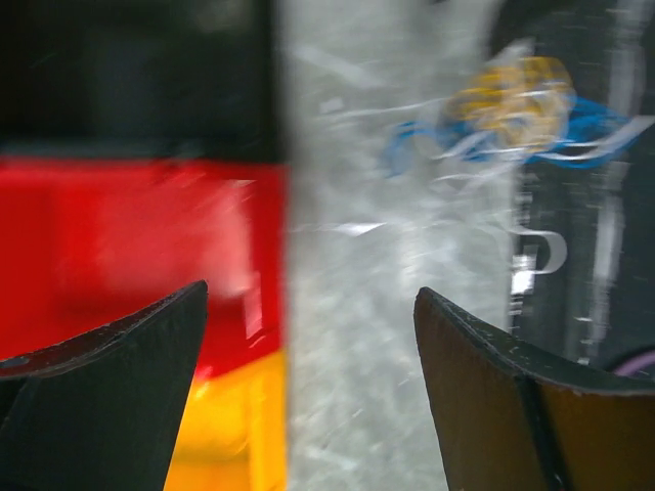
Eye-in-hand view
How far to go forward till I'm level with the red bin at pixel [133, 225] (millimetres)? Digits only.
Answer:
110
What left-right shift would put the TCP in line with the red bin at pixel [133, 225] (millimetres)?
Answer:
133 left
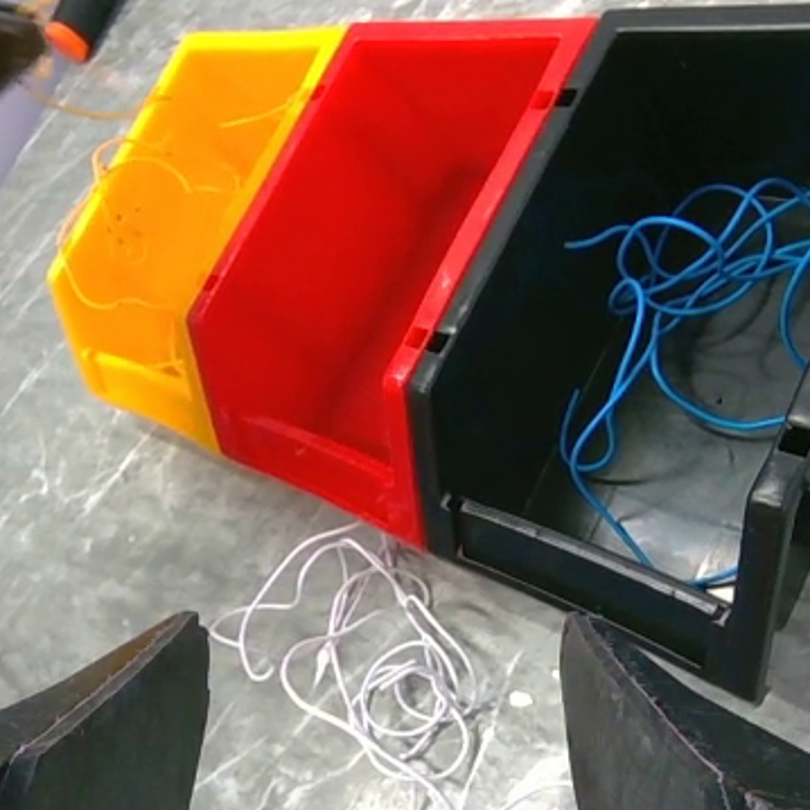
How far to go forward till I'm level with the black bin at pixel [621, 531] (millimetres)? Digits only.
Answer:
110
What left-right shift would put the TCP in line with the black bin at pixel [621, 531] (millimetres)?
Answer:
75 right
